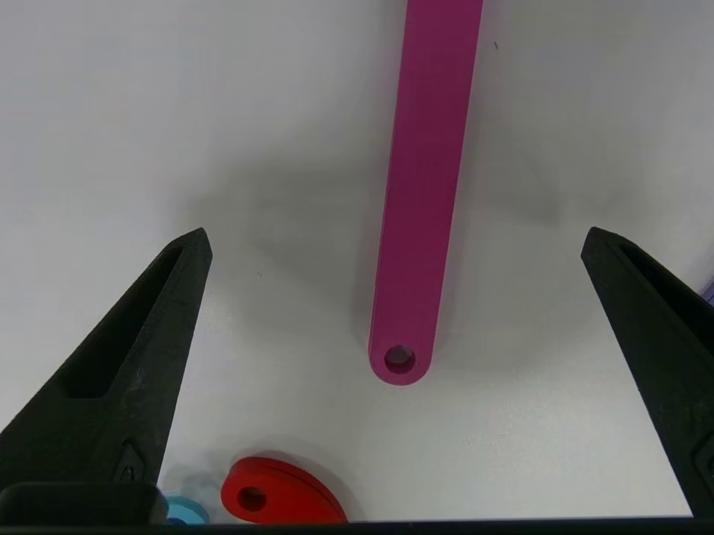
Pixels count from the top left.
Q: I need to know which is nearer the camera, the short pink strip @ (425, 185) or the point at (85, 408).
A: Closer: the point at (85, 408)
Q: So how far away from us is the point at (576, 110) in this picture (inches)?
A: The camera is 5.0 in from the point at (576, 110).
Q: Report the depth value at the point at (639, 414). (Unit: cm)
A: About 14.7 cm.
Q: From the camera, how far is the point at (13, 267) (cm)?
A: 14.6 cm or so.
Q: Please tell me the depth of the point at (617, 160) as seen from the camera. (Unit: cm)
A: The point at (617, 160) sits about 12.9 cm away.
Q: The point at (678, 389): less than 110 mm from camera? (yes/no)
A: Yes
